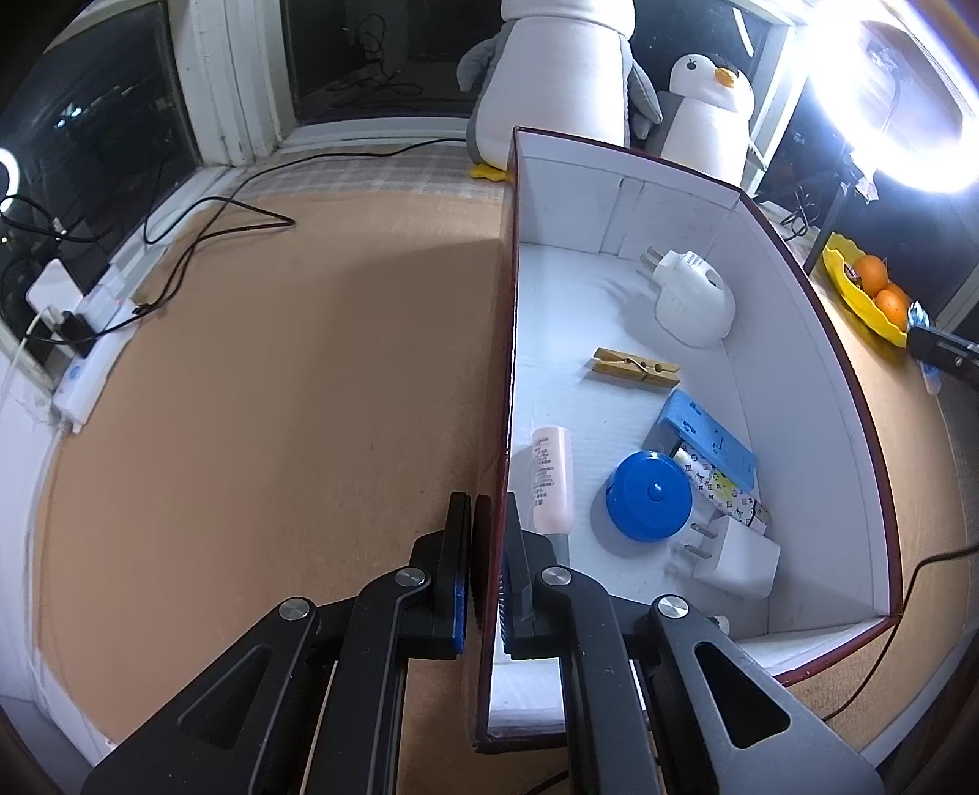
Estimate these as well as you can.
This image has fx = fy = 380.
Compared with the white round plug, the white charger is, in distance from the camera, closer.
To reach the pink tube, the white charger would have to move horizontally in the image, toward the left.
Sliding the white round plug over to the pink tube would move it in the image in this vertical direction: down.
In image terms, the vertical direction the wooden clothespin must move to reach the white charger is down.
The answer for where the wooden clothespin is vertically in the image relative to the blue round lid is up.
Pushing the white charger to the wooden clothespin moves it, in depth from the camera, farther
